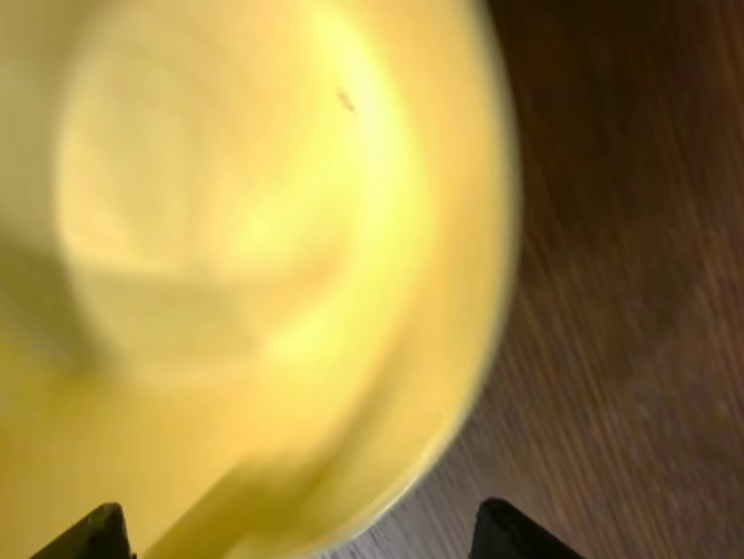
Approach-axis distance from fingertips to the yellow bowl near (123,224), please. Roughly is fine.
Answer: It's 5 centimetres.
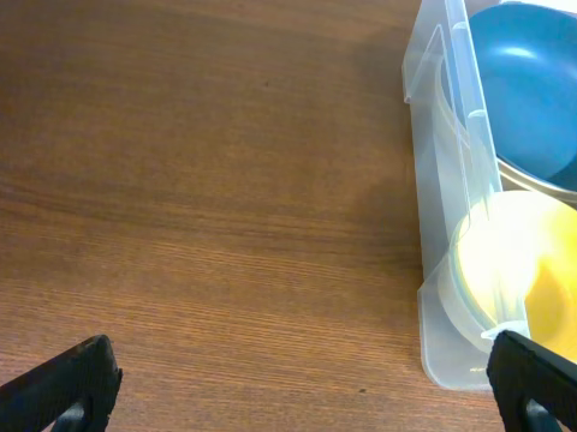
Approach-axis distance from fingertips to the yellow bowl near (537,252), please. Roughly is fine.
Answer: It's 19 centimetres.
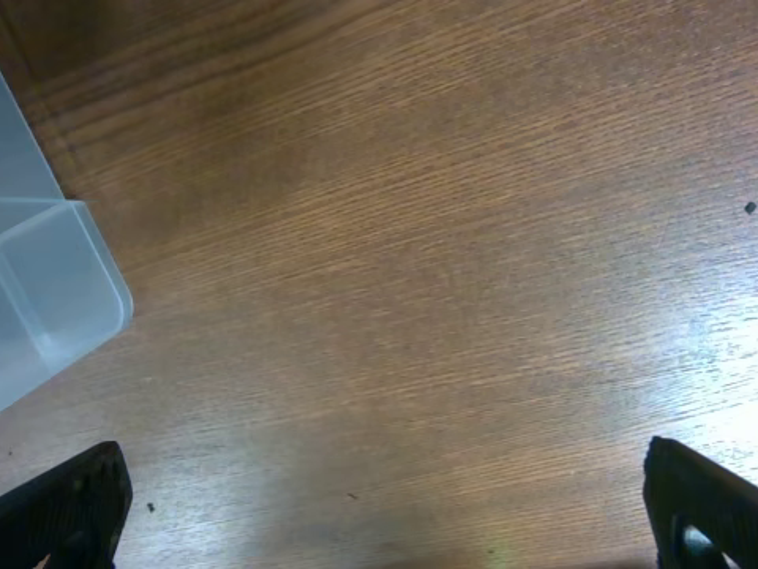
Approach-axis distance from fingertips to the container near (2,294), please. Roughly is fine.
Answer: It's 20 centimetres.
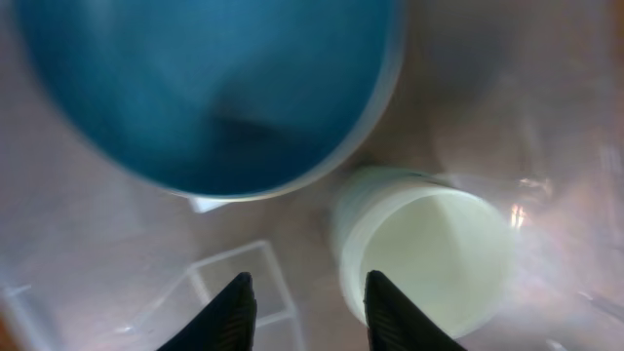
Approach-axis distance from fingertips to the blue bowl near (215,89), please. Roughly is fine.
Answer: It's 17 centimetres.
